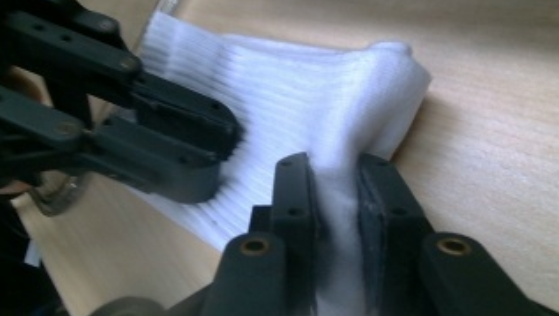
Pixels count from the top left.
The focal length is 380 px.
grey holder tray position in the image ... no grey holder tray visible
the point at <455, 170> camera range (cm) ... 10.3
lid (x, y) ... not in view
